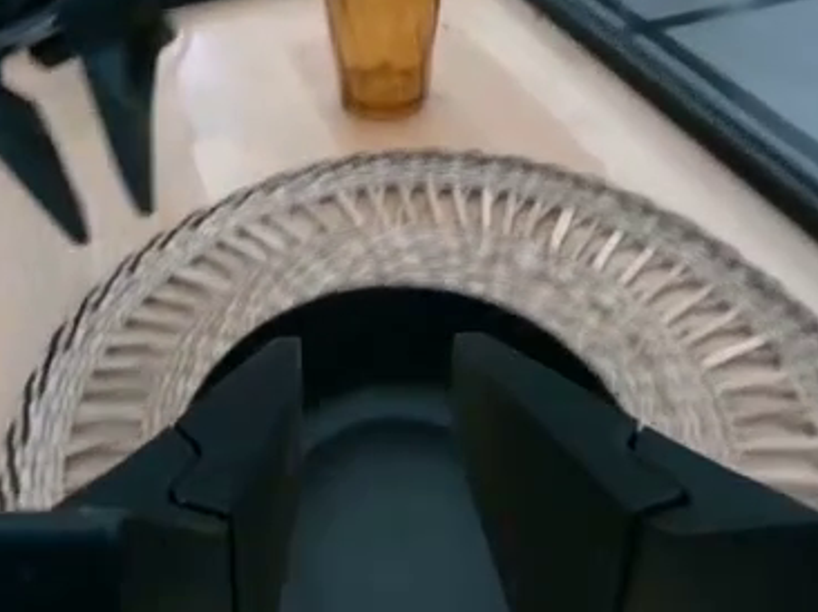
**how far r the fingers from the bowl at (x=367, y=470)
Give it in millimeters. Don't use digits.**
two hundred eleven millimetres

